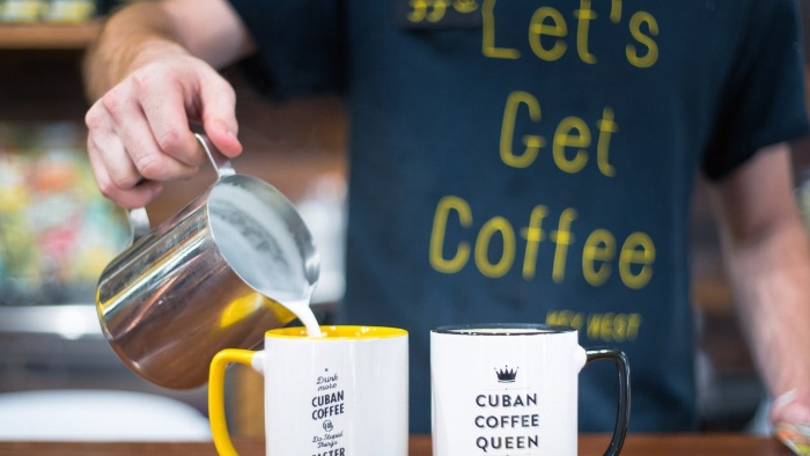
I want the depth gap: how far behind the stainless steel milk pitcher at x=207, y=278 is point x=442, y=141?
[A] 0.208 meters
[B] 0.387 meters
[B] 0.387 meters
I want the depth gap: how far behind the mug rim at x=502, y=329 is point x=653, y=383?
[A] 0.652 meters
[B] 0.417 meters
[B] 0.417 meters
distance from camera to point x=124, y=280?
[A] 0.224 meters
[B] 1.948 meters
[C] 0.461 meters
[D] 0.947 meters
[D] 0.947 meters
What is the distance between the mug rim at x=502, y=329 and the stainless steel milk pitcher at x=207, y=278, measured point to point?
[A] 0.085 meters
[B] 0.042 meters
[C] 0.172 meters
[C] 0.172 meters
